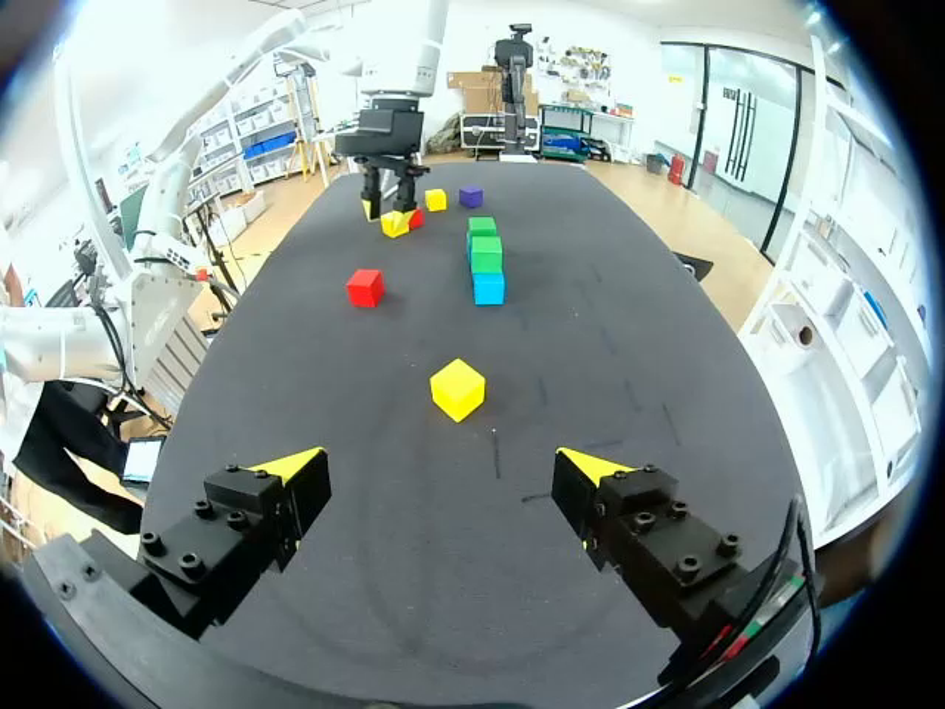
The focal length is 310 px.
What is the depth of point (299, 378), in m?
0.276
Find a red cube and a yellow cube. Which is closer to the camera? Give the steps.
Red cube: pixel (365, 287), depth ~ 32.0 cm
Yellow cube: pixel (458, 387), depth ~ 22.4 cm
Compare the depths: 22.4 < 32.0
Closer to the camera: yellow cube
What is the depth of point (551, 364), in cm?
27.1
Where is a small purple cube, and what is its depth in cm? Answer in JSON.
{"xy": [470, 195], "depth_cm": 49.5}
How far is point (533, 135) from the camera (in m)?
2.976
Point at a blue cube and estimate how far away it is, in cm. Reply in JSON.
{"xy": [488, 284], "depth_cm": 31.5}
